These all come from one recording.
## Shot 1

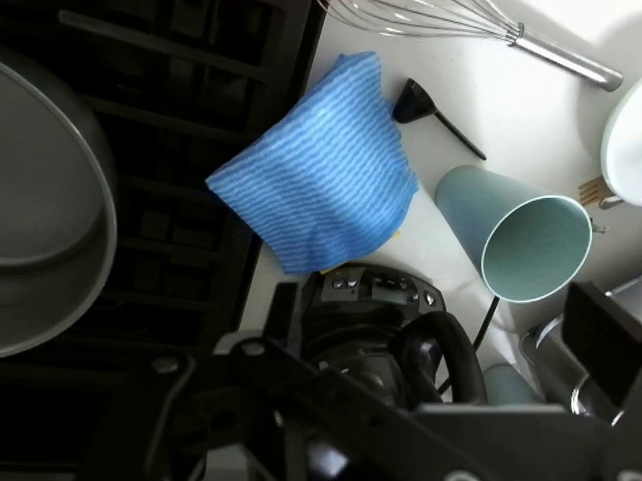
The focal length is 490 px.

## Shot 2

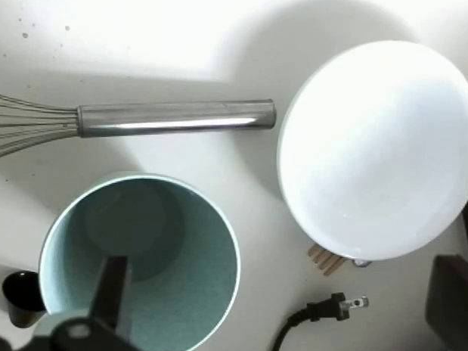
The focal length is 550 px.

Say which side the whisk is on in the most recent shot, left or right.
left

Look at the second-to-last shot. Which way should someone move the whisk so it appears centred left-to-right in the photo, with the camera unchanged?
left

